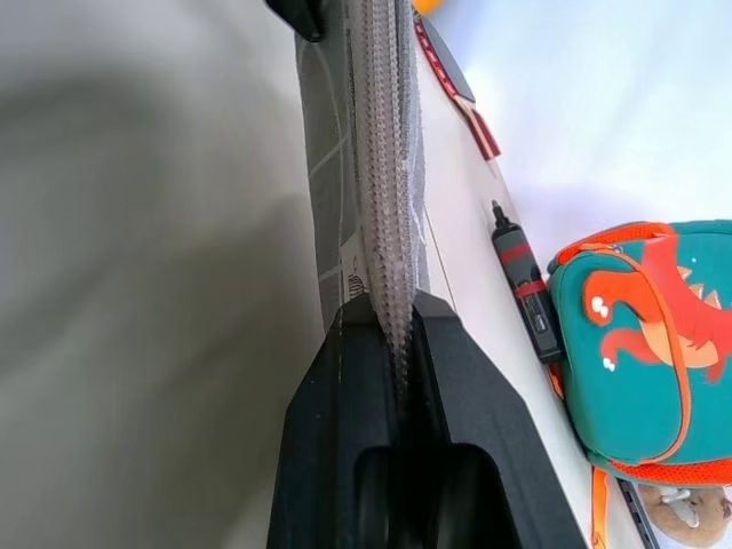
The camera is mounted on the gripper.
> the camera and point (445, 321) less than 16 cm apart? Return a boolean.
true
